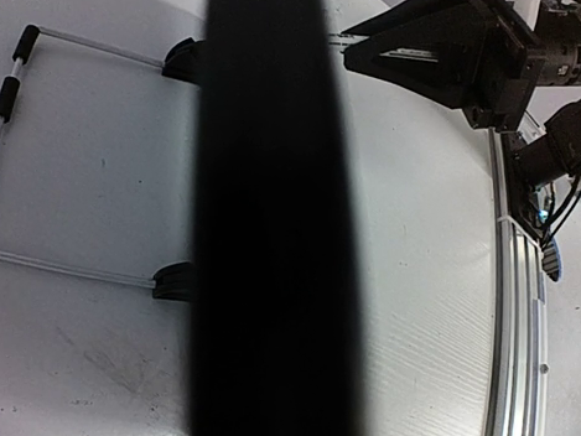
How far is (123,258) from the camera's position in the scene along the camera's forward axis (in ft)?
0.697

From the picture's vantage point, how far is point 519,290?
0.424 metres

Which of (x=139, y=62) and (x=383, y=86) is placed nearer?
(x=139, y=62)

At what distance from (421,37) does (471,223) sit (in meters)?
0.273

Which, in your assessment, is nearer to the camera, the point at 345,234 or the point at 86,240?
the point at 86,240

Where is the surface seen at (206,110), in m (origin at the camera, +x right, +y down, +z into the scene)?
(-0.059, -0.075, 0.285)

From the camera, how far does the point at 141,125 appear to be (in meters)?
0.250

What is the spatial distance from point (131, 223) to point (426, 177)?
300mm

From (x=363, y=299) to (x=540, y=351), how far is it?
266mm

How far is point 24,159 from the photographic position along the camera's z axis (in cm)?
19.8

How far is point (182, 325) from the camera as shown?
217 millimetres

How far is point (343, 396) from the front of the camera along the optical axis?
0.251 m

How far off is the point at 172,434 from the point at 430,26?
25.5 cm

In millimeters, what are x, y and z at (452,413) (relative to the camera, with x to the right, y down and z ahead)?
(136, 161, 307)

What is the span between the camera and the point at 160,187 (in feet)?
0.793

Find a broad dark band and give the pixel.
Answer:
[269, 284]

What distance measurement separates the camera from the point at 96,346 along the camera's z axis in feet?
0.611

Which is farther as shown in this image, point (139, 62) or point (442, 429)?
point (442, 429)
